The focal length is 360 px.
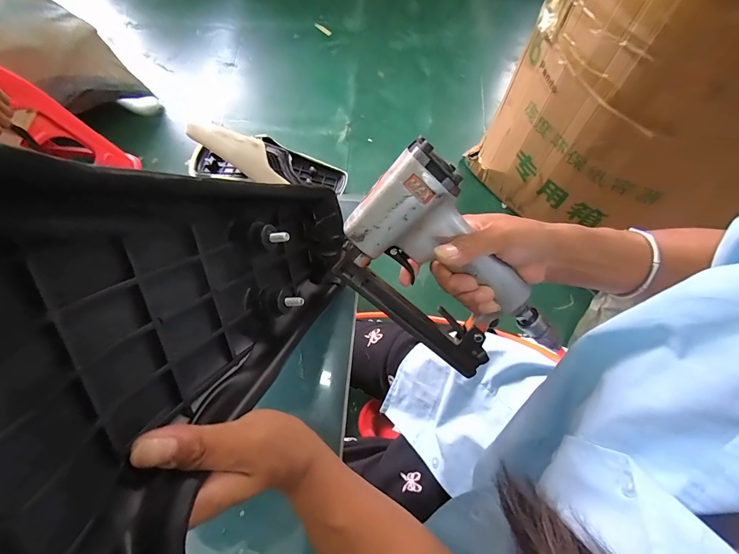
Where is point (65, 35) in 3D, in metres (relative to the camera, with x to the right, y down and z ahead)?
(-1.009, -0.804, 1.184)

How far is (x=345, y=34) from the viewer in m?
1.59

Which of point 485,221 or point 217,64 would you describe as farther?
point 217,64

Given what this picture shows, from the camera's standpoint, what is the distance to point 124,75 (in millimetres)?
1334

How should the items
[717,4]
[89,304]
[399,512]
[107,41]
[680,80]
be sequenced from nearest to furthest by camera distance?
[89,304], [399,512], [717,4], [680,80], [107,41]

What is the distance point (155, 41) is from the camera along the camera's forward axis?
1700 millimetres

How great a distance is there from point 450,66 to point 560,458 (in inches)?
64.20

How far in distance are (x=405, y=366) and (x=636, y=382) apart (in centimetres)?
32.4

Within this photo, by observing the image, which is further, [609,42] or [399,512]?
[609,42]

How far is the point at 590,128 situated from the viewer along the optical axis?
0.75 meters

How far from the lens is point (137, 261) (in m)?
0.18

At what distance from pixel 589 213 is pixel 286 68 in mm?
1258

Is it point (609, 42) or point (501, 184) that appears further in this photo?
point (501, 184)

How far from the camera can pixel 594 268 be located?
30.3cm

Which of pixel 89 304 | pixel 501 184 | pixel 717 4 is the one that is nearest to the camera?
pixel 89 304

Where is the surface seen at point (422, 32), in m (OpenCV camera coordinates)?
(0.227, -1.052, 1.531)

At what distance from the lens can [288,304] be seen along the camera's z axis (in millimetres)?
258

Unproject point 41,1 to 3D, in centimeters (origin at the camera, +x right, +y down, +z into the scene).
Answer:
(-111.8, -94.1, 121.6)

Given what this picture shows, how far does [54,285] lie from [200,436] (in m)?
0.09

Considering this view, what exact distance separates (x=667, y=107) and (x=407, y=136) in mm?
924

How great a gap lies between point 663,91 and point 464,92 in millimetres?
1021

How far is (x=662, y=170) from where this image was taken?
729 millimetres

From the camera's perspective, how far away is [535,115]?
870mm
